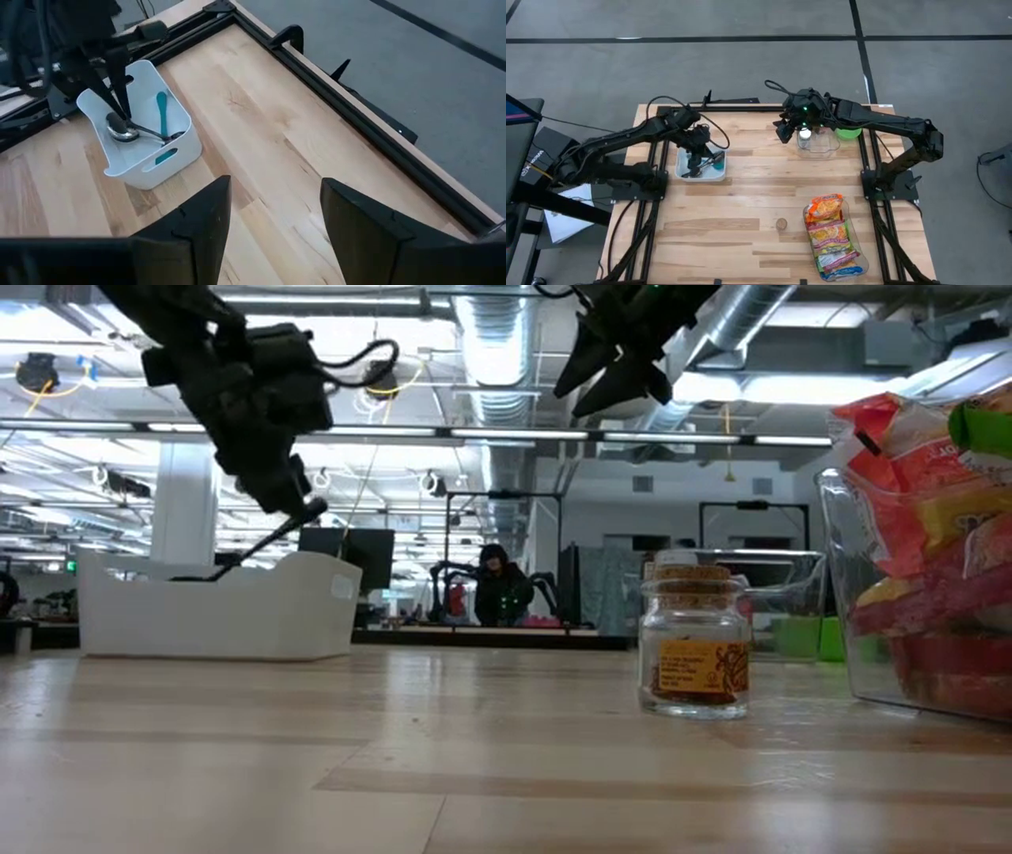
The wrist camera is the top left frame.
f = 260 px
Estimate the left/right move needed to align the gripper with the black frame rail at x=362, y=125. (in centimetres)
15.9 cm to the right.
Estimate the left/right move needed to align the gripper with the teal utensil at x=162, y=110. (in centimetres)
17.9 cm to the left.
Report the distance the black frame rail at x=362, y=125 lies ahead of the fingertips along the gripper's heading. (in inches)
11.5 in.
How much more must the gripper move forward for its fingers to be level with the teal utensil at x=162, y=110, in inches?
14.4 in.
